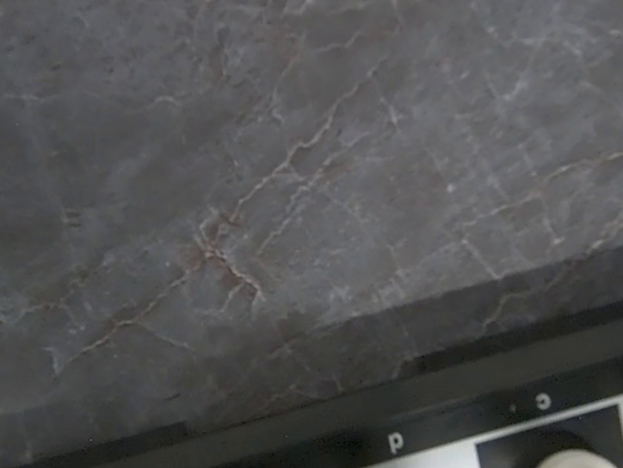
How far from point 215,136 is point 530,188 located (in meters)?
0.073

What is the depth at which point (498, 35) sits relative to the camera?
0.137m

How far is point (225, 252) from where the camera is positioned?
0.427 ft

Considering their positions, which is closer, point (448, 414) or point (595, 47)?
point (448, 414)

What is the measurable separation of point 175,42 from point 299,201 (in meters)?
0.042

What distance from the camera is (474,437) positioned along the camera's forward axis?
119 millimetres

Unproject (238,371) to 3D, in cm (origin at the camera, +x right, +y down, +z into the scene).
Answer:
(-1.7, 3.0, 13.0)

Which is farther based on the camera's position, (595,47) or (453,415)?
(595,47)

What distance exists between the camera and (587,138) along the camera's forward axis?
0.456 ft

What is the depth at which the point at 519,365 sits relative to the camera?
0.399ft

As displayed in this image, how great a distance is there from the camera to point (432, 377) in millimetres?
121

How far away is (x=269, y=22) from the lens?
0.430 feet

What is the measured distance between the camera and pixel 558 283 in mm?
138

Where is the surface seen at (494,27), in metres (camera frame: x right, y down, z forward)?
(0.040, -0.042, 0.136)

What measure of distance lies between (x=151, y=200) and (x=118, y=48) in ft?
0.103

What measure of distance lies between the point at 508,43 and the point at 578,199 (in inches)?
1.45

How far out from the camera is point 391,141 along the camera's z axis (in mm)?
134

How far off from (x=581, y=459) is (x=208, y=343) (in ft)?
0.265

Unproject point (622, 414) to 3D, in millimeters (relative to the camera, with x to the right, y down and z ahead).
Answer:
(64, 36, 122)

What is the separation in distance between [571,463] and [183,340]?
8.4cm
